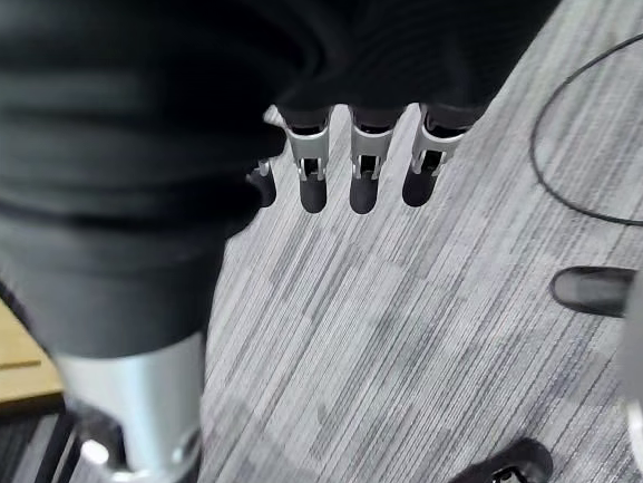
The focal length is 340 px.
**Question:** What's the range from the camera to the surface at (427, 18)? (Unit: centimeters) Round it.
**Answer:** 6cm.

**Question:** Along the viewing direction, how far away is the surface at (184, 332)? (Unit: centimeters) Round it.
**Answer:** 7cm.

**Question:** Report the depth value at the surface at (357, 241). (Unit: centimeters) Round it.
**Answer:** 70cm.

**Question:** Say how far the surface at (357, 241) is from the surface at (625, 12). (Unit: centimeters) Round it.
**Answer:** 60cm.

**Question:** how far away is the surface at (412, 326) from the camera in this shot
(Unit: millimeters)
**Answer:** 627mm.

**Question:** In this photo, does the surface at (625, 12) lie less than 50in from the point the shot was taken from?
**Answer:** Yes.

